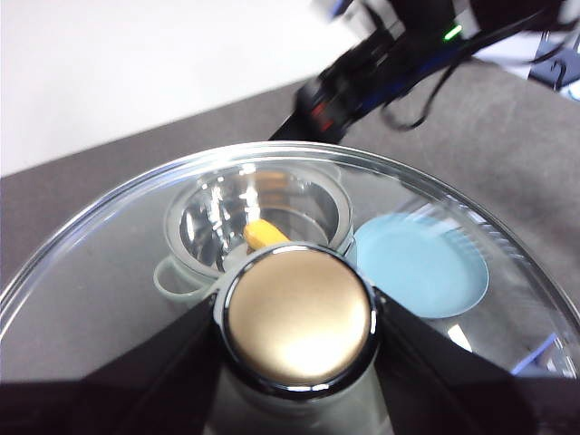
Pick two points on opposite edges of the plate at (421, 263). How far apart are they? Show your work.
Real size ≈ 19.9 cm
Edges: (367, 222), (478, 302)
Apparent size = sqrt((478 - 367)^2 + (302 - 222)^2) = 137 px
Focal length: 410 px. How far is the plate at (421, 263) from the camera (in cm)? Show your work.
Distance = focal length * real size / apparent size = 410 * 19.9 / 137 = 59.6 cm
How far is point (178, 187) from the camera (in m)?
0.192
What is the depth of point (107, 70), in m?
0.792
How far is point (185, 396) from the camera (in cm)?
9.2
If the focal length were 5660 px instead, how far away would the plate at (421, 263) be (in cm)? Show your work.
Distance = focal length * real size / apparent size = 5660 * 19.9 / 137 = 822.1 cm
